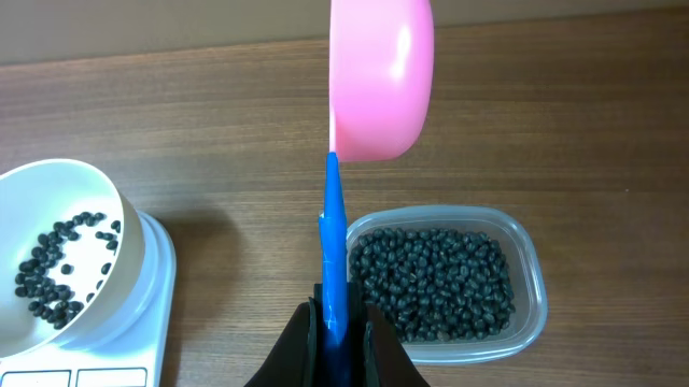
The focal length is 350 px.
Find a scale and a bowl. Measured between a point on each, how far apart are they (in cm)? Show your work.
Scale: at (97, 360), depth ≈ 31.8 cm
Bowl: at (54, 188), depth ≈ 33.8 cm
Offset across the image ≈ 16.9 cm
Depth offset = 33.8 − 31.8 = 2.0 cm
Total distance = √(offset across the image² + depth offset²) = √(16.9² + 2.0²) = 17.0 cm
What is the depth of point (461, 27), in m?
0.471
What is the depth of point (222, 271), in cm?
36.5
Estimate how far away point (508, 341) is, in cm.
25.4
